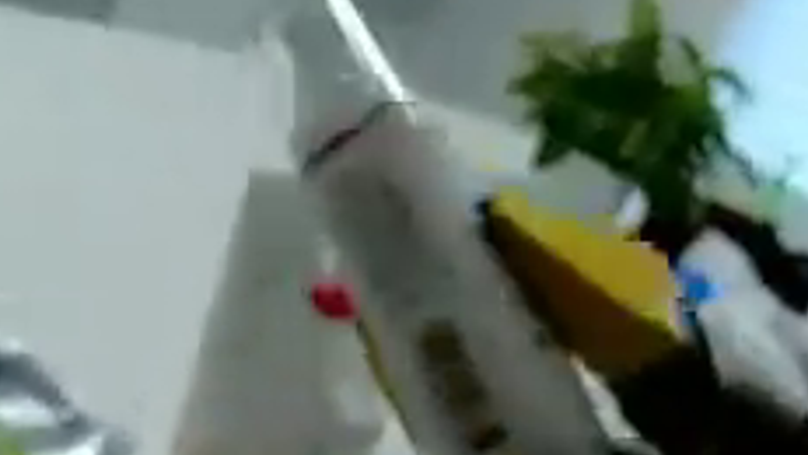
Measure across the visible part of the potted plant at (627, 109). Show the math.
Actual size ≈ 33.5 cm
Edges: (549, 35), (709, 188)
Size in pixels = √((709 - 549)² + (188 - 35)²) = 221 px
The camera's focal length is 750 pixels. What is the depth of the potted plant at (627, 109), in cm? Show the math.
Distance from the camera = focal length × actual size / size in pixels = 750 × 33.5 / 221 = 113.7 cm
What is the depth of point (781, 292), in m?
1.250
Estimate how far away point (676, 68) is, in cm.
103.0
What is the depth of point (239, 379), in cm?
34.0
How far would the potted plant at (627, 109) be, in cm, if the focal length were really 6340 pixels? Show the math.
Distance from the camera = focal length × actual size / size in pixels = 6340 × 33.5 / 221 = 961.0 cm
